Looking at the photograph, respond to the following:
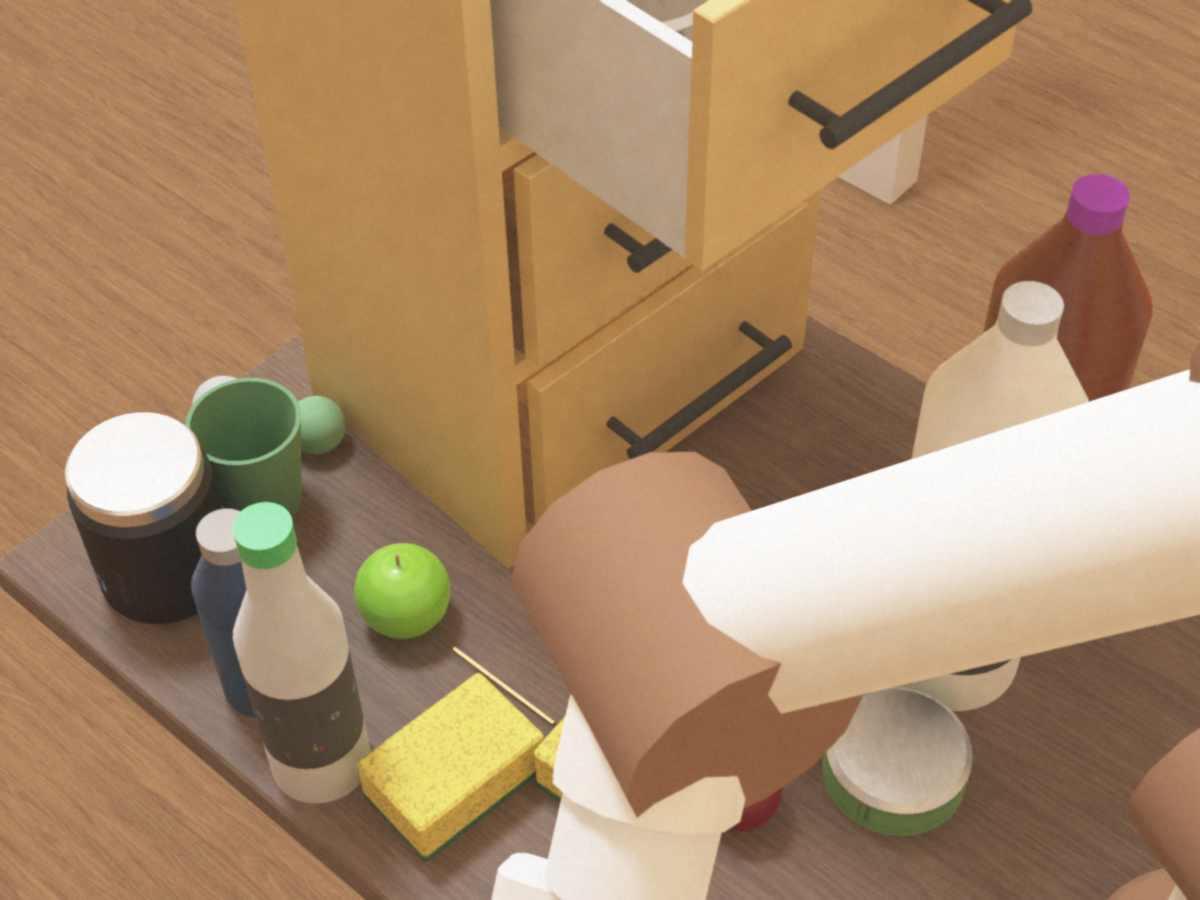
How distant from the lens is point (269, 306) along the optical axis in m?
2.46

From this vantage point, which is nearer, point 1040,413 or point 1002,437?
point 1002,437

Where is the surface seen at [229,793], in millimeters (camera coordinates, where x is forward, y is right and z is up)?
(1977, -407, -377)

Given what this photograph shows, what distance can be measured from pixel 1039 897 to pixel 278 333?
1.61m

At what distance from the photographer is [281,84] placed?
1.03m

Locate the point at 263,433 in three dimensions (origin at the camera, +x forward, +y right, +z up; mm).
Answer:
(1206, -225, 11)

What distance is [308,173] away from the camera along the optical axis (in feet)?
3.52

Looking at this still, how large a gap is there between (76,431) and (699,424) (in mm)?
1316

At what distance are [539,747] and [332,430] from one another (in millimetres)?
292

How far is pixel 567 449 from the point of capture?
3.677 feet

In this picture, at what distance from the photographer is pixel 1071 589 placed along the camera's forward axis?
2.000ft

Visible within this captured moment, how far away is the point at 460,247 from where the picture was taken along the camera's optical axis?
3.204 ft

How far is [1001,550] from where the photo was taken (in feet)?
2.03

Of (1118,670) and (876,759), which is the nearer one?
(876,759)

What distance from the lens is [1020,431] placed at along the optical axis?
0.64 m

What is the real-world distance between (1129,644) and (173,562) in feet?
1.96

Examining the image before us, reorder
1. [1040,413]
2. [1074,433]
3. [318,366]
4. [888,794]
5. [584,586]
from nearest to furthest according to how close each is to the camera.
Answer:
[1074,433]
[584,586]
[1040,413]
[888,794]
[318,366]
